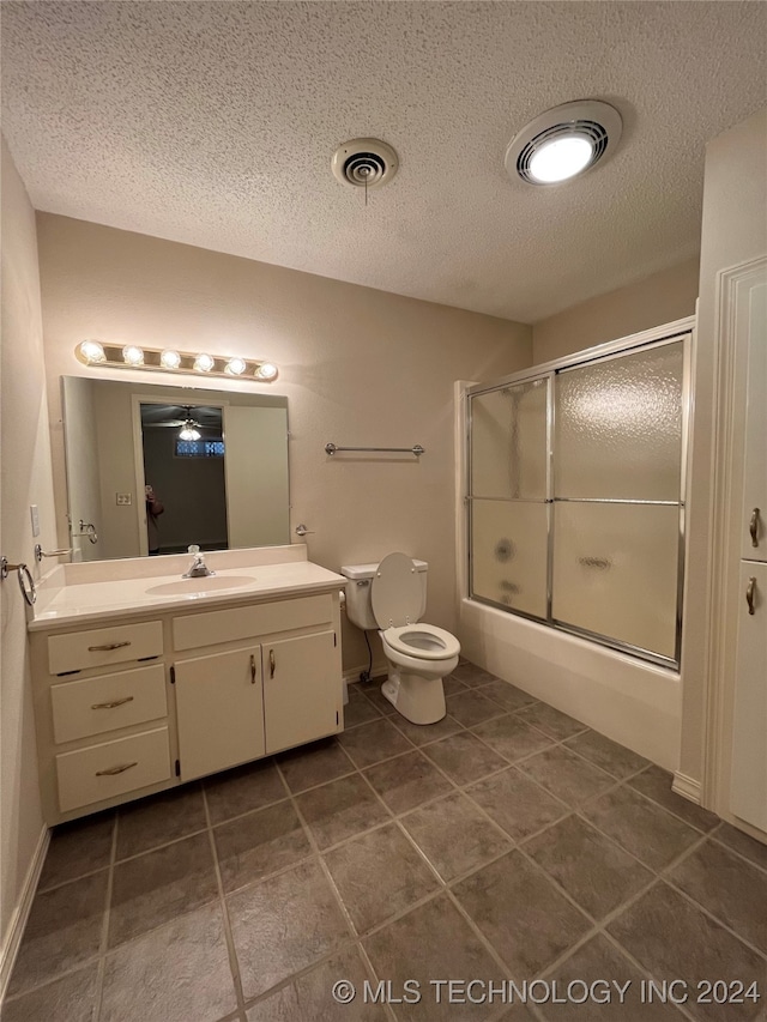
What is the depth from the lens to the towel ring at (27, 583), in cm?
130.4
